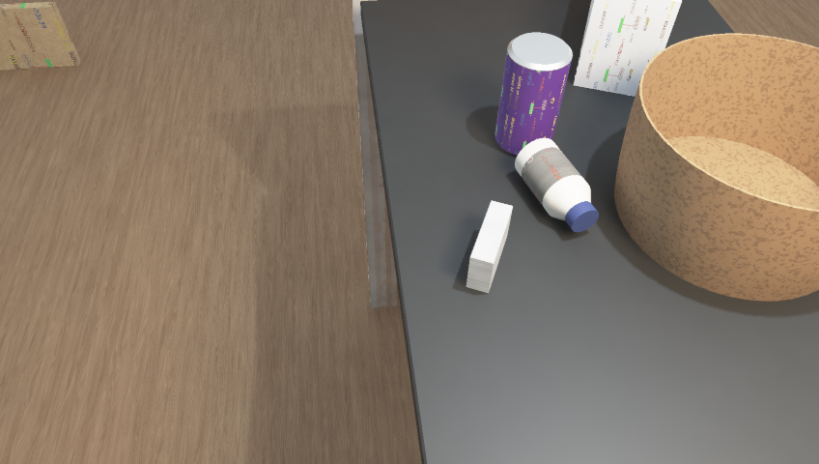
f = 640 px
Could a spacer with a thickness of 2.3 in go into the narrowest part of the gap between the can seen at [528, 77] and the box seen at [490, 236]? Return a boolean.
True
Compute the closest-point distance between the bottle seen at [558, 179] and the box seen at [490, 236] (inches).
1.7
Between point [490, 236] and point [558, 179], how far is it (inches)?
4.1
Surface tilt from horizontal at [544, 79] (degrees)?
90
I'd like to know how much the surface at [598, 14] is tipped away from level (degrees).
90
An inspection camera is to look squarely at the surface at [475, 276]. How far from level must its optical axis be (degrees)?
0
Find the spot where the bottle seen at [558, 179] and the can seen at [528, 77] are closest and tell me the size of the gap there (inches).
0.8
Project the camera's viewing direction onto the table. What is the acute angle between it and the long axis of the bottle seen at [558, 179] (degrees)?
22
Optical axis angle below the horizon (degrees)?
49
